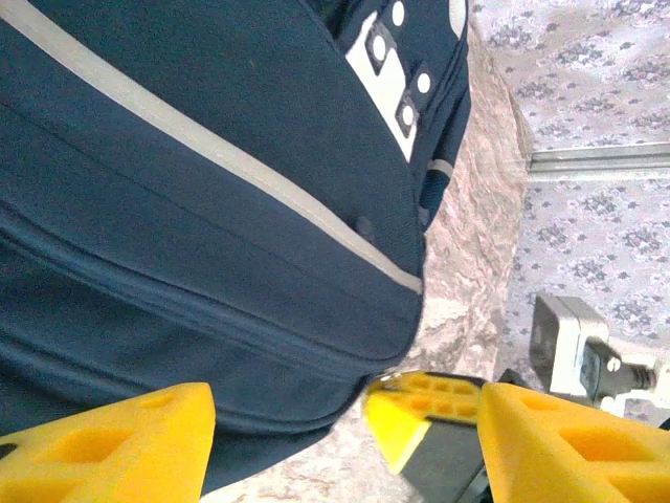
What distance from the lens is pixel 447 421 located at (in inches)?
7.33

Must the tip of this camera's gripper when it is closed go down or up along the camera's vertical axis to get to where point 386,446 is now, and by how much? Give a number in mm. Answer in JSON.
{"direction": "down", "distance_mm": 60}

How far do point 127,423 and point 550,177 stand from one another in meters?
0.826

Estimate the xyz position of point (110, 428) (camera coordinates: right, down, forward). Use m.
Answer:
(-0.039, 0.031, 0.072)

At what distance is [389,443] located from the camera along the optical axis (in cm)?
19.8

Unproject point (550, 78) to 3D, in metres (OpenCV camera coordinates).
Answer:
(0.294, -0.234, 0.549)

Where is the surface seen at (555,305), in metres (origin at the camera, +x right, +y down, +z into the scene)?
(0.104, 0.025, 0.190)

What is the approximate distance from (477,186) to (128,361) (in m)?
0.494

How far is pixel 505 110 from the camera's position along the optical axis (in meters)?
0.595

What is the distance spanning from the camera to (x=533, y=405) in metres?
0.079

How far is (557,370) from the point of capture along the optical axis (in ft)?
0.604

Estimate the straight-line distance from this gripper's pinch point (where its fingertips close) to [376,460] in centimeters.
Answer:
38.3

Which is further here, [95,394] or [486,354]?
[486,354]

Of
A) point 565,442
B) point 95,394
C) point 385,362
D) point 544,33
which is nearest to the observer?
point 565,442

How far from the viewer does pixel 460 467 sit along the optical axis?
0.190 metres

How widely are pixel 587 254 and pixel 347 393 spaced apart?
623 millimetres

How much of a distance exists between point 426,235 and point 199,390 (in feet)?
1.322

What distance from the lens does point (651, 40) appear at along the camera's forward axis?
17.75 inches

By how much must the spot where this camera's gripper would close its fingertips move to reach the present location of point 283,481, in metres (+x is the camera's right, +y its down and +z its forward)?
(-0.041, 0.149, 0.233)

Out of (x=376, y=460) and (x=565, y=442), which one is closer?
(x=565, y=442)

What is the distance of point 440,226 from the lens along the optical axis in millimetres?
486

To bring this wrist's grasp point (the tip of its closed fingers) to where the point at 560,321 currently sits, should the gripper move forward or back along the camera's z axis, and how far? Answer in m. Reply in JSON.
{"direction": "forward", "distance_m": 0.086}

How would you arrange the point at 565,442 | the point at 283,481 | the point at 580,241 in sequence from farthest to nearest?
the point at 580,241 → the point at 283,481 → the point at 565,442

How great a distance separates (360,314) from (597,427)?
0.159m

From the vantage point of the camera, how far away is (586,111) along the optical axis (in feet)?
1.965

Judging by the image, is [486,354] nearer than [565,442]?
No

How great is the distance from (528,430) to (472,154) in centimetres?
50.9
